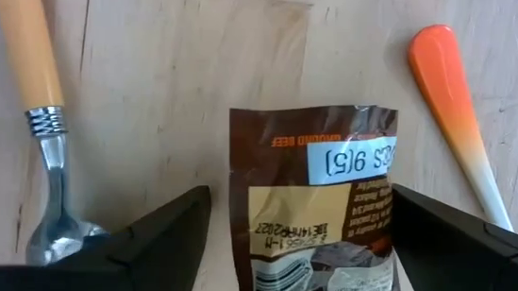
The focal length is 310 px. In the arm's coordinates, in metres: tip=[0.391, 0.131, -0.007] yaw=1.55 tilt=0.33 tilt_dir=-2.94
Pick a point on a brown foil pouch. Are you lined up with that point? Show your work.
Brown foil pouch: at (316, 229)
Going straight down, the gripper lands at: (304, 200)
Offset right in the image ≈ 0.002 m
Offset up in the image ≈ 0.001 m
Image right, in the arm's axes = (cos(yaw), sin(yaw)) = (cos(1.55), sin(1.55)) = (0.021, 1.000)
Image up, in the arm's axes = (-sin(yaw), cos(yaw)) = (-1.000, 0.021)
Move = offset right × image right + offset up × image up = 0.002 × (0.021, 1.000) + 0.001 × (-1.000, 0.021) = (-0.001, 0.002) m
Goal = tip + move = (0.391, 0.131) + (-0.001, 0.002) = (0.390, 0.133) m
Length of the move = √((-0.001)² + 0.002²) = 0.002 m
Lined up (within 0.02 m)? 0.002 < 0.02, so yes
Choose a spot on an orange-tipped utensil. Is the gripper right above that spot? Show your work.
Orange-tipped utensil: at (454, 121)
Going straight down, the gripper lands at: (304, 200)
Offset right in the image ≈ 0.050 m
Offset up in the image ≈ 0.028 m
Image right, in the arm's axes = (cos(yaw), sin(yaw)) = (cos(1.55), sin(1.55)) = (0.021, 1.000)
Image up, in the arm's axes = (-sin(yaw), cos(yaw)) = (-1.000, 0.021)
Move = offset right × image right + offset up × image up = 0.050 × (0.021, 1.000) + 0.028 × (-1.000, 0.021) = (-0.027, 0.051) m
Goal = tip + move = (0.391, 0.131) + (-0.027, 0.051) = (0.364, 0.182) m
Length of the move = √((-0.027)² + 0.051²) = 0.058 m
Lined up (within 0.02 m)? 0.058 ≥ 0.02, so no
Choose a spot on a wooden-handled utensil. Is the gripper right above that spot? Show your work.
Wooden-handled utensil: at (26, 46)
Going straight down, the gripper lands at: (304, 200)
Offset right in the image ≈ -0.090 m
Offset up in the image ≈ 0.051 m
Image right, in the arm's axes = (cos(yaw), sin(yaw)) = (cos(1.55), sin(1.55)) = (0.021, 1.000)
Image up, in the arm's axes = (-sin(yaw), cos(yaw)) = (-1.000, 0.021)
Move = offset right × image right + offset up × image up = -0.090 × (0.021, 1.000) + 0.051 × (-1.000, 0.021) = (-0.053, -0.089) m
Goal = tip + move = (0.391, 0.131) + (-0.053, -0.089) = (0.338, 0.042) m
Length of the move = √((-0.053)² + (-0.089)²) = 0.104 m
Lined up (within 0.02 m)? 0.104 ≥ 0.02, so no
